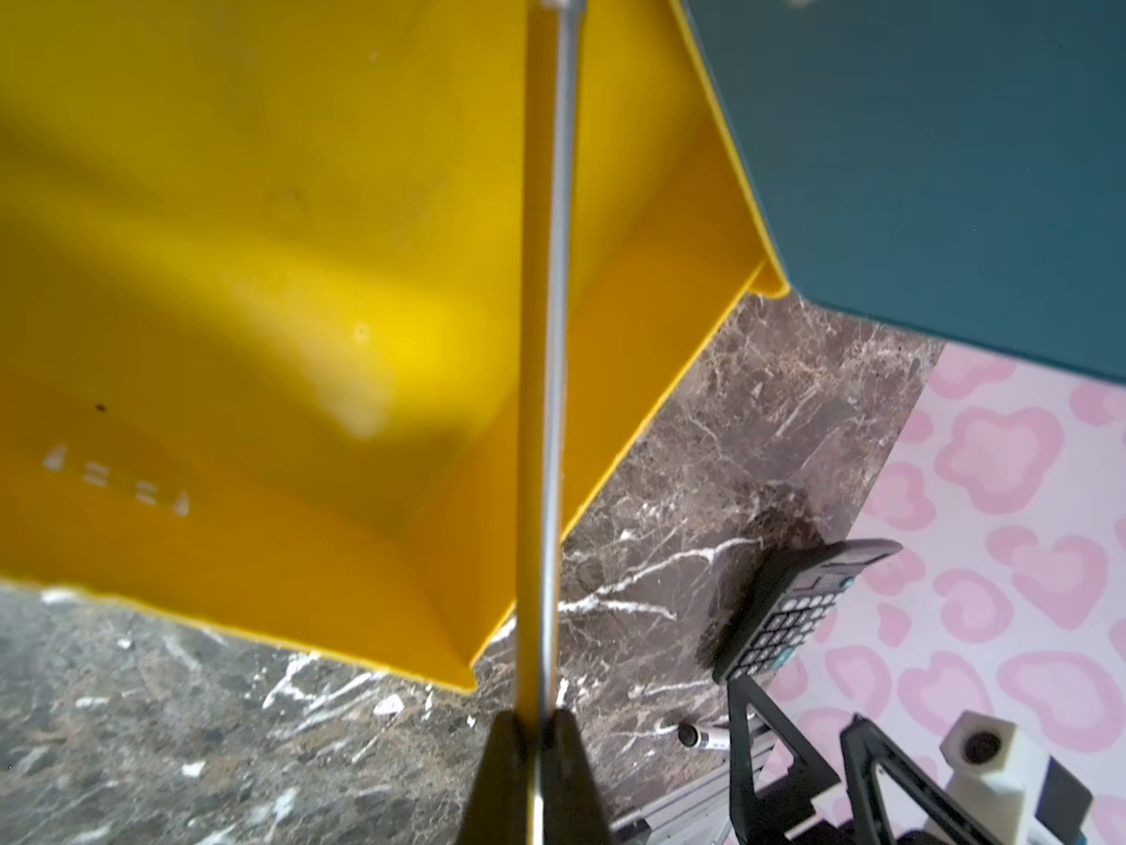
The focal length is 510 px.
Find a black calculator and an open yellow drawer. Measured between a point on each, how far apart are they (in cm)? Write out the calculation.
Black calculator: pixel (806, 611), depth ≈ 39.3 cm
Open yellow drawer: pixel (142, 272), depth ≈ 12.0 cm
Gap across the image ≈ 34.2 cm
Depth gap = 39.3 - 12.0 = 27.3 cm
Total distance = √(gap across the image² + depth gap²) = √(34.2² + 27.3²) = 43.8 cm
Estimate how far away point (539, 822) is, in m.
0.072
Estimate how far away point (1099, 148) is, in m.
0.064
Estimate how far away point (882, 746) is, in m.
0.224
